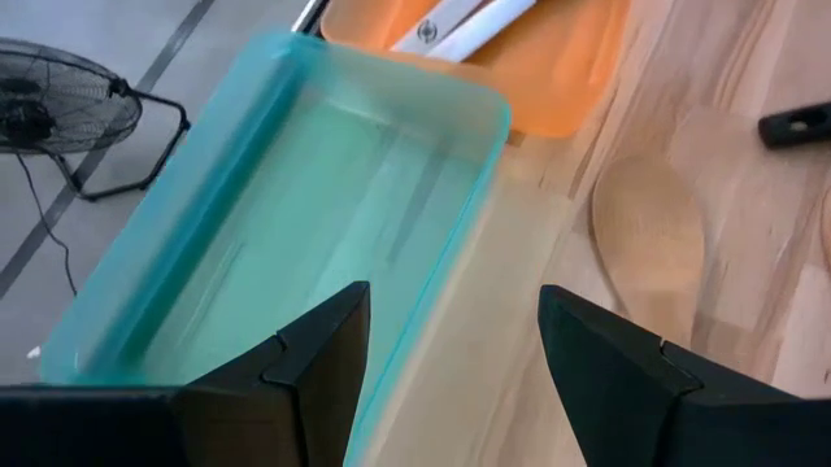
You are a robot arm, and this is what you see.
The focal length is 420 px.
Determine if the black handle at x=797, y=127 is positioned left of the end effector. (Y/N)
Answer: N
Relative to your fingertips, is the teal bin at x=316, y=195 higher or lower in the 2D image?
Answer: higher
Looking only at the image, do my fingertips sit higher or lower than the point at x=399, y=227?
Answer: lower
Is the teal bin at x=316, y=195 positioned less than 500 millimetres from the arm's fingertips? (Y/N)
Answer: Y
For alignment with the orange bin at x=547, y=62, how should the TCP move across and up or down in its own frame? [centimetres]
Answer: 8.7 right, 7.2 up
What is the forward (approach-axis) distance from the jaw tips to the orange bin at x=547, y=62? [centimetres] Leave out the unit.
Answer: 24.7
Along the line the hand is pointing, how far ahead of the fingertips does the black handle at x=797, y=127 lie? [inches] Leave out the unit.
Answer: 6.8
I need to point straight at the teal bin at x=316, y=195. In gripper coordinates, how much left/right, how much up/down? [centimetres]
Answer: 8.7 left, 2.2 down
